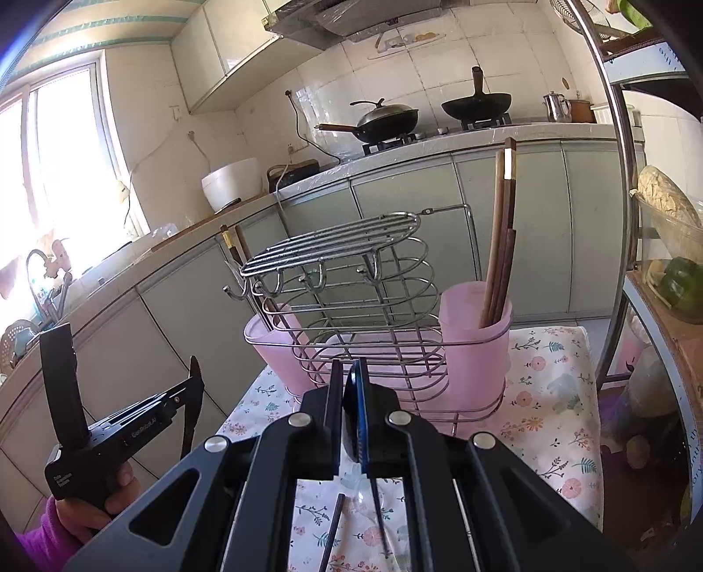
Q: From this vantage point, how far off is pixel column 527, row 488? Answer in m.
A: About 0.046 m
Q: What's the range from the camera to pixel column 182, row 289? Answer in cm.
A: About 75.2 cm
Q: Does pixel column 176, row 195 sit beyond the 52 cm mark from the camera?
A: Yes
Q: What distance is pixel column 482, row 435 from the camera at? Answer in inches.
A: About 2.7 in
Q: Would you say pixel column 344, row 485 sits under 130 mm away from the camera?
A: No
